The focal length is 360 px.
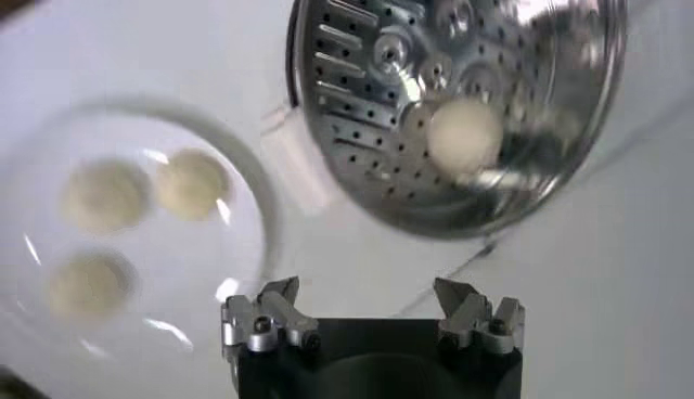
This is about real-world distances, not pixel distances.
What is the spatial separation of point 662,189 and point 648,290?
6.08 inches

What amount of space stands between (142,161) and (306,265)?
24.1 cm

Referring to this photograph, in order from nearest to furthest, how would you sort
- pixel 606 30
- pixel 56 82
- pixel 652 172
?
pixel 606 30
pixel 56 82
pixel 652 172

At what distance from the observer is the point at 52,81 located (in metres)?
0.380

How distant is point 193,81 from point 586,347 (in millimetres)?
559

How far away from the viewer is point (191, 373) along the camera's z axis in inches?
18.97

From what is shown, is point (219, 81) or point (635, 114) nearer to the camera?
point (219, 81)

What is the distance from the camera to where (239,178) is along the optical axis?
449 millimetres

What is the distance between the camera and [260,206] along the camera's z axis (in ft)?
1.525

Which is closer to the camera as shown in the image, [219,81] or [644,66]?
[219,81]

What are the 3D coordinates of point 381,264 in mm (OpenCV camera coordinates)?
(46, 84, 522)

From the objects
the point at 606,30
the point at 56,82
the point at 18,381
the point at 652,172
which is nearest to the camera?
the point at 606,30

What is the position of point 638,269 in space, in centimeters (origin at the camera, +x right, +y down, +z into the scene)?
(35.2, 7.7, 43.2)

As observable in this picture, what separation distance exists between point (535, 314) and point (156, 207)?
50.9 cm

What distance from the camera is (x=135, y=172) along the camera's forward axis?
417 mm

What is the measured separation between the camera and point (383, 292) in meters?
0.533

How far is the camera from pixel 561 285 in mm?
481

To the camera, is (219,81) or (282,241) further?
(282,241)

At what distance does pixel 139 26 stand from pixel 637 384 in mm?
654

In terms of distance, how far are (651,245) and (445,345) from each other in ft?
1.437

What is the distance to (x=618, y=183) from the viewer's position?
1.725 feet

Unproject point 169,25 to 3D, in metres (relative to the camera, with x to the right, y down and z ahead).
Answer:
(-0.205, -0.205, 0.402)

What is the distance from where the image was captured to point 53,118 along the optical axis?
0.387 m
